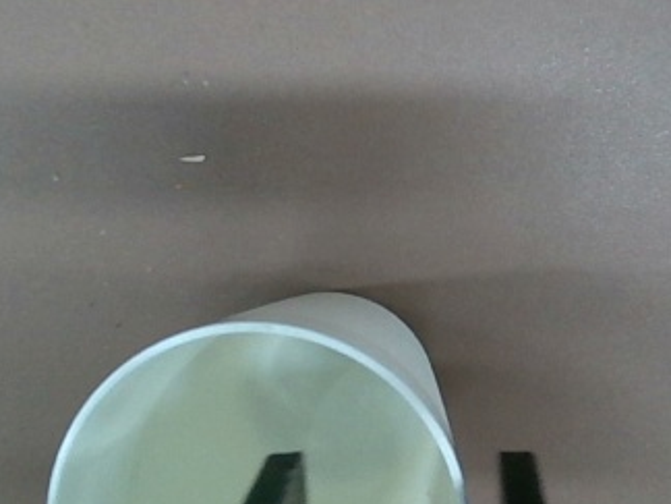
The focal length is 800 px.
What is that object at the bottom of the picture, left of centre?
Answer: It looks like a pale, round cup, seen looking into its open top.
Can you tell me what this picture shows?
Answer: A pale cup, partly cut off by the bottom edge, sits on a plain brownish-grey surface with a few small specks, and two dark gripper tips poke in from below.
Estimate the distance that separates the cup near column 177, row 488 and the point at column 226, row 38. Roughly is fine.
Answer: 4 inches.
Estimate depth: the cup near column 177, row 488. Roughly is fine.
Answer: 7 inches.
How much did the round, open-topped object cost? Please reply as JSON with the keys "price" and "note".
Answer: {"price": null, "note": "The photo doesn't show what it cost, so I can't tell."}
